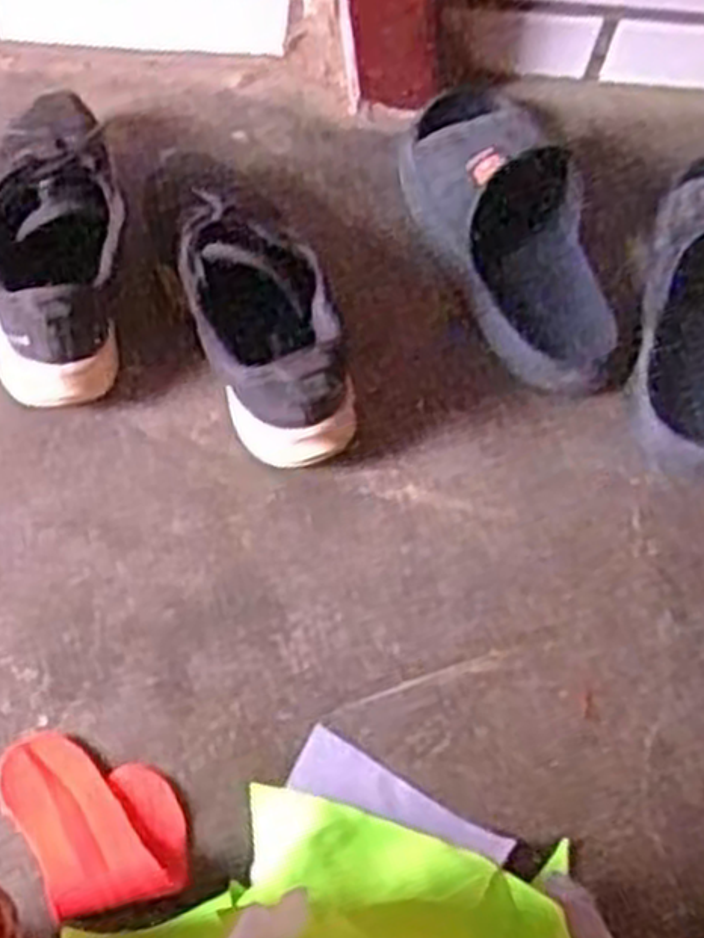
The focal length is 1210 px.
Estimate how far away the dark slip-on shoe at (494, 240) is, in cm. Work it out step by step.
Edges: (431, 101), (603, 381)
Physical size parallel to the image plane ≈ 24.5 cm
Size in pixels = sqrt((603 - 431)^2 + (381 - 101)^2) = 329 px
Depth = focal length * physical size / size in pixels = 1210 * 24.5 / 329 = 90.1 cm
